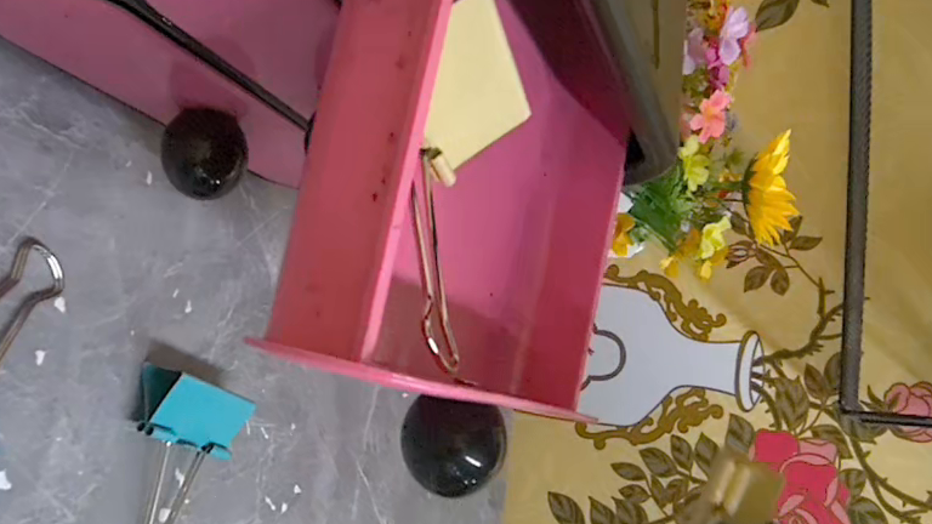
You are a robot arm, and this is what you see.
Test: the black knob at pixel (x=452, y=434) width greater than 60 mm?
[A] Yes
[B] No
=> B
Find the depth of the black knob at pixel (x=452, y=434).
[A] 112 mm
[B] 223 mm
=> B
